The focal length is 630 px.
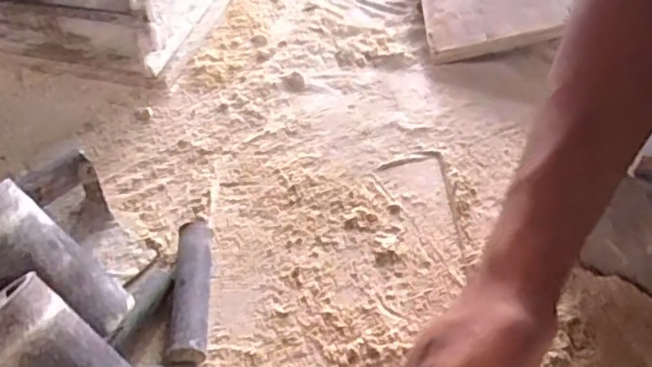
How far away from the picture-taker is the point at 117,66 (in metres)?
0.618

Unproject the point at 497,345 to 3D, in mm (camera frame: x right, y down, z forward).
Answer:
(82, 78, 303)

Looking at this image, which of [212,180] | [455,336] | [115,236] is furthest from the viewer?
[212,180]

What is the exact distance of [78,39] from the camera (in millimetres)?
612

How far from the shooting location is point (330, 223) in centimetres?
50.7

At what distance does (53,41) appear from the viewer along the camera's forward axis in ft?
2.036

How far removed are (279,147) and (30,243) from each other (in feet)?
0.845

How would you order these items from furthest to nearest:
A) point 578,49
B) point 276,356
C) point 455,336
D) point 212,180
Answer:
point 212,180 > point 276,356 > point 578,49 > point 455,336

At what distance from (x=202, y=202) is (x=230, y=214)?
0.083 feet

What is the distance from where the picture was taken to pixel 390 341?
43.0 centimetres

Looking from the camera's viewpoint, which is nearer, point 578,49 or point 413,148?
point 578,49

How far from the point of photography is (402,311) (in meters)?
0.451

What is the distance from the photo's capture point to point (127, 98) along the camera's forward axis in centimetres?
60.8

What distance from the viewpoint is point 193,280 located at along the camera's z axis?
1.413 ft

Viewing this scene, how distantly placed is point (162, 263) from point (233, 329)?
0.255 feet

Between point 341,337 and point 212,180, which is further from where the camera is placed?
point 212,180

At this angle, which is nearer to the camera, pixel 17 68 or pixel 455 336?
pixel 455 336

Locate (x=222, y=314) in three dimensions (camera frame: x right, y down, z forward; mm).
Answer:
(-73, 92, 444)

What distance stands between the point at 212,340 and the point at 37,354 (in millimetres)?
147

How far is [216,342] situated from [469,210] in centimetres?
23.2

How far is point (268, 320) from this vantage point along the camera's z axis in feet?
1.445

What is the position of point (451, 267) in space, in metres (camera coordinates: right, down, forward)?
(0.096, 0.064, 0.482)

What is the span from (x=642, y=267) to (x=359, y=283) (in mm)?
203
